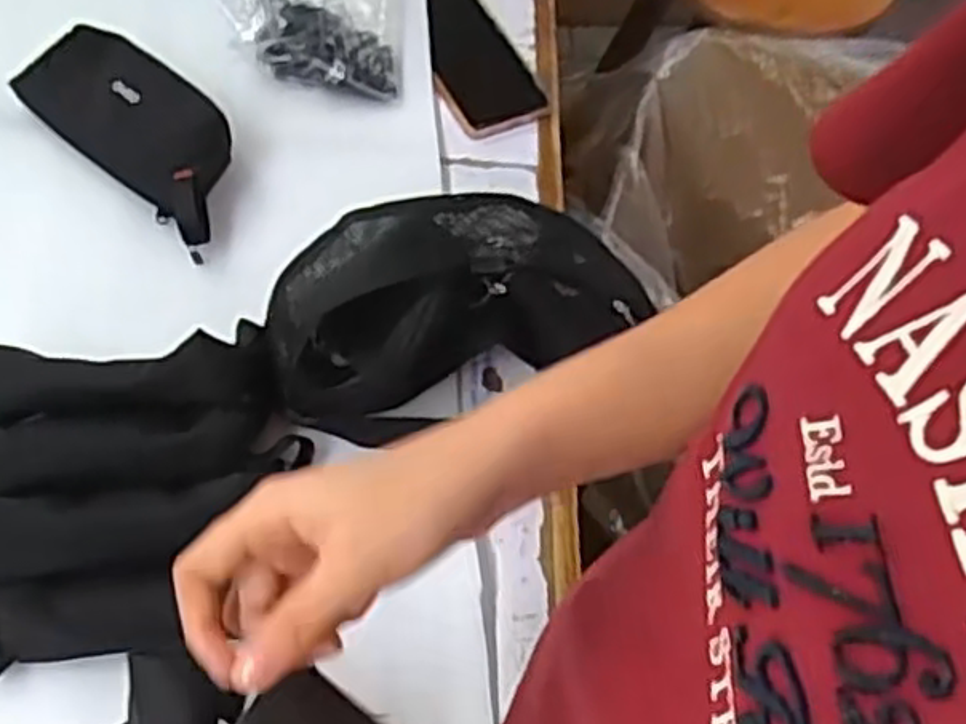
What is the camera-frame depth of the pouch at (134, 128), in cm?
73.3
